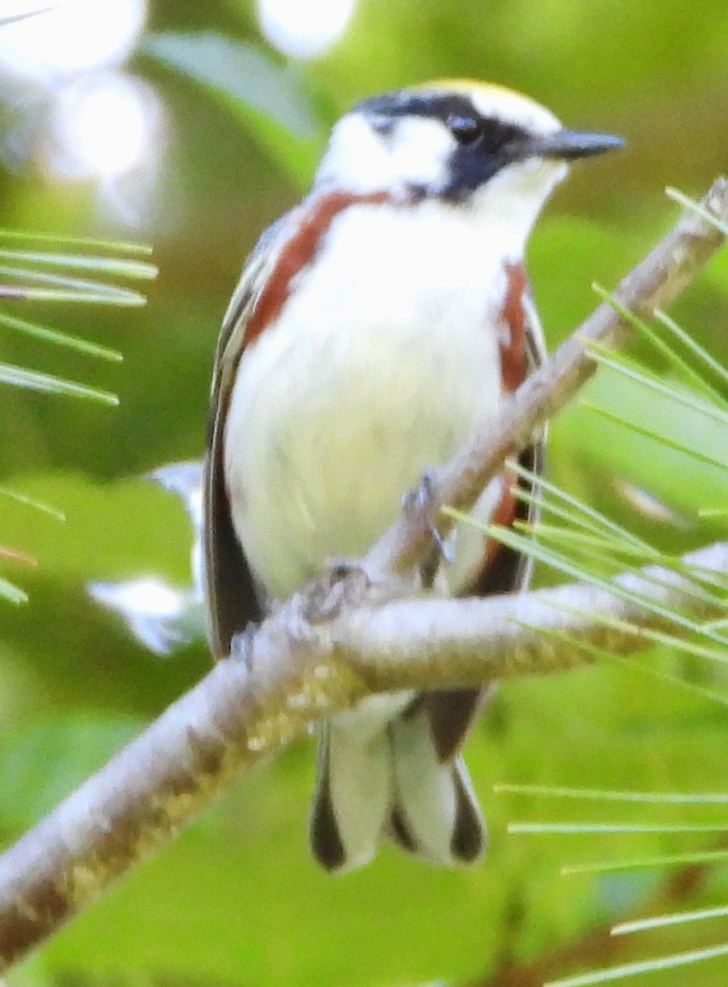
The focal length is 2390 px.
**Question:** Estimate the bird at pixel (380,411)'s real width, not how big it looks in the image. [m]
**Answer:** 0.043 m.

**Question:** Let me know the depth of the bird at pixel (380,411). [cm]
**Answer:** 30.0 cm.

